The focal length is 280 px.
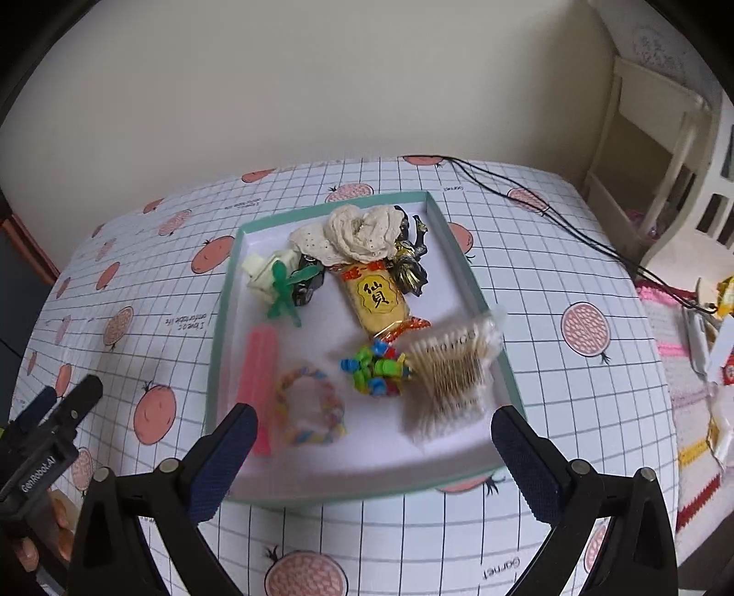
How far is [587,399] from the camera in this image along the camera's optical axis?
0.190 m

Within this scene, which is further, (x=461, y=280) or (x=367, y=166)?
(x=367, y=166)

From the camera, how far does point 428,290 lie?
0.259 metres

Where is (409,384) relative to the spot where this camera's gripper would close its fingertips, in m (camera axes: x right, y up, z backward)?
(0.028, -0.011, -0.084)

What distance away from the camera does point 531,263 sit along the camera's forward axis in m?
0.272

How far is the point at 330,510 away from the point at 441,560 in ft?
0.294

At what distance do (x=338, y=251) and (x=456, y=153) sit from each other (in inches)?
14.44

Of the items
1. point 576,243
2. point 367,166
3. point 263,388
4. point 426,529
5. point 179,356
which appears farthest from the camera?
point 367,166

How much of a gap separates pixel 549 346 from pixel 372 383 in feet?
0.555

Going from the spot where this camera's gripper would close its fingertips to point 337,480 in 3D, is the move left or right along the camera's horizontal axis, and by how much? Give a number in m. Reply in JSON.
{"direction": "left", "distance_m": 0.026}

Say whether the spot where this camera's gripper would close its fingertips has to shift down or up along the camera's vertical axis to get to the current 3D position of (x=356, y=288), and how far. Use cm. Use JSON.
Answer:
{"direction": "up", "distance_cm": 6.5}

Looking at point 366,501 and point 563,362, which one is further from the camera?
point 563,362

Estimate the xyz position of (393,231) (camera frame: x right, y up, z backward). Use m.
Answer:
(0.019, 0.080, -0.239)

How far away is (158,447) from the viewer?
0.639 feet

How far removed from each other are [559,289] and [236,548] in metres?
0.388

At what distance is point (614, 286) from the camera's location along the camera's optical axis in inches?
9.73

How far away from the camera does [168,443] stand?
19.8 cm

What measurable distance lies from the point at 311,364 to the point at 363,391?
2.35 inches

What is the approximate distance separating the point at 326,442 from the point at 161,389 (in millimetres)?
190

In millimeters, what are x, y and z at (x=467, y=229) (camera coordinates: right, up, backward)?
(112, 110, -306)

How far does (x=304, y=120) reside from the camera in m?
0.401

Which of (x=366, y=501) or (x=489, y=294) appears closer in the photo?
(x=366, y=501)

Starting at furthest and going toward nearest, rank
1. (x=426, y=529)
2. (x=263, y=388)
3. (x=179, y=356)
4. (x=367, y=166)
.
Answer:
(x=367, y=166) > (x=179, y=356) > (x=263, y=388) > (x=426, y=529)

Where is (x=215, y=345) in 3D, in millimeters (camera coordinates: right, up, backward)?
(-136, -20, -218)

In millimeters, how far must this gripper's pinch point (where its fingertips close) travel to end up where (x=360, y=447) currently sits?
83

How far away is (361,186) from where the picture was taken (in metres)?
0.368

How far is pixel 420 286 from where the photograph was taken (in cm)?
23.6
